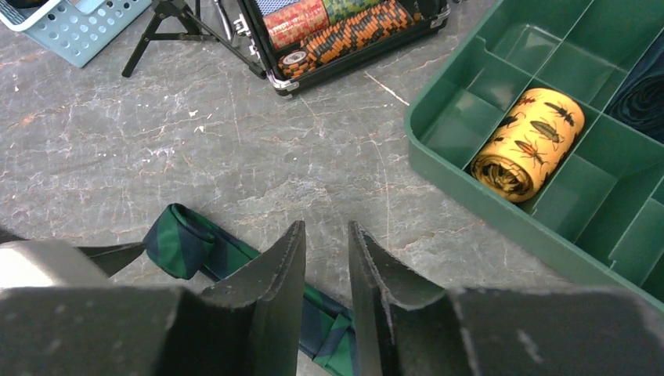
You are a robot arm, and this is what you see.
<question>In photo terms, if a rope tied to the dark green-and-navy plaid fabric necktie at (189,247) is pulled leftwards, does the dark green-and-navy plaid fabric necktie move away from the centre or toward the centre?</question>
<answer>Away from the centre</answer>
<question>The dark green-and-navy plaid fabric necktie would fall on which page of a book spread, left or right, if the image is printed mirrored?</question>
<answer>Right</answer>
